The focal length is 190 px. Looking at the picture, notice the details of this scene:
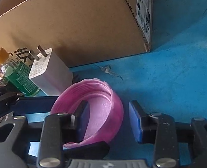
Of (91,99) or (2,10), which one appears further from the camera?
(2,10)

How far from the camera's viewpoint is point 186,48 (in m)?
0.20

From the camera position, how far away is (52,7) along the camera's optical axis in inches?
7.59

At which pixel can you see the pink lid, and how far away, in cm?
[95,106], 17.4 cm

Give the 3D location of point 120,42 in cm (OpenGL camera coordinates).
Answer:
(1.8, 4.7, -21.8)

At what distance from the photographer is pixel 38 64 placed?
8.91 inches

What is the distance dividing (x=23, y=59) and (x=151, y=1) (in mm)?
214

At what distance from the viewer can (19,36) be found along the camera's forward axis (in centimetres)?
24.2

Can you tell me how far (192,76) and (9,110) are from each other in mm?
184

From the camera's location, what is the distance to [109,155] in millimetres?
165

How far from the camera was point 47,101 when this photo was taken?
21.1 cm

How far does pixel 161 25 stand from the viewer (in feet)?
0.80

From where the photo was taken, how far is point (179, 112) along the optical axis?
0.535ft

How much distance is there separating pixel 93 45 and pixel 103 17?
45 mm

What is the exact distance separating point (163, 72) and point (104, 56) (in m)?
0.08

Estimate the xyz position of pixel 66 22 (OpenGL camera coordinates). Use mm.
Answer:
(-41, 66, -206)

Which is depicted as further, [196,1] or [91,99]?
[196,1]

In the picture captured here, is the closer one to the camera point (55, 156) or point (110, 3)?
point (55, 156)
